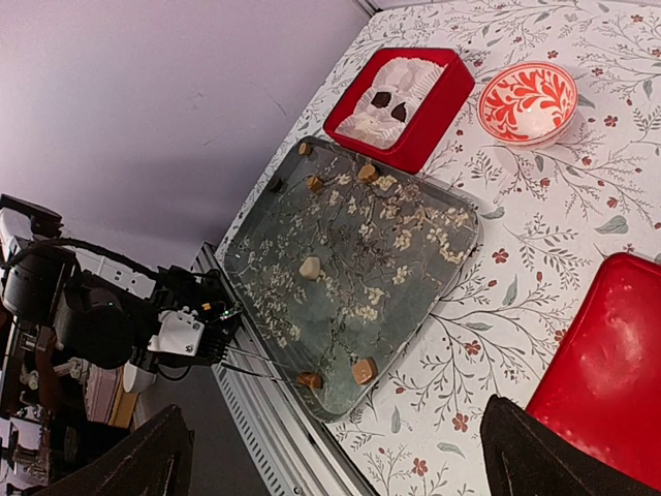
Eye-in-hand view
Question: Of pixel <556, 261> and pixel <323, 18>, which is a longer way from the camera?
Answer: Pixel <323, 18>.

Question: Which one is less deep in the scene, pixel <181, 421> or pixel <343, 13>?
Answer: Pixel <181, 421>.

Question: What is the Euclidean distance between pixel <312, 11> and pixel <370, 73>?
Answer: 13.0in.

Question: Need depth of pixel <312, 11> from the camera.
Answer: 28.0in.

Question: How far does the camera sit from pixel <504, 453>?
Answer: 3.1in.

